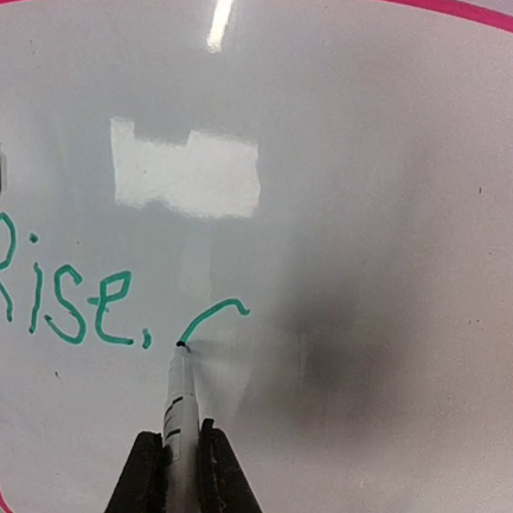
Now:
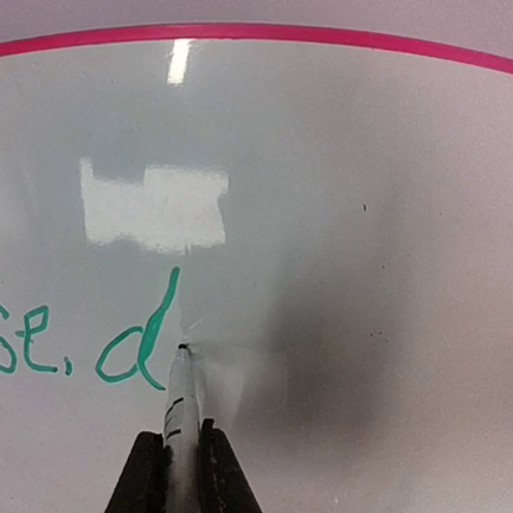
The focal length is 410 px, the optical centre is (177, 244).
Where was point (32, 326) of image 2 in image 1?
[109, 293]
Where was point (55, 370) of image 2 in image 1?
[129, 342]
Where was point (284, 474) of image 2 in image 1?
[361, 459]
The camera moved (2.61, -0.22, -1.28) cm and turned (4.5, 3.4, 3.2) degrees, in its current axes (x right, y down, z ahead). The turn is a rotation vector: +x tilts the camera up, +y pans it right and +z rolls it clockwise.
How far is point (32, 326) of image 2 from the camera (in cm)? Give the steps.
Same point in image 1: (109, 293)
Lens distortion: too large to triangulate
Estimated depth: about 15.5 cm
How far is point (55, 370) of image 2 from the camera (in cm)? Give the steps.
Same point in image 1: (129, 342)
Lens distortion: too large to triangulate
Estimated depth: about 15.7 cm
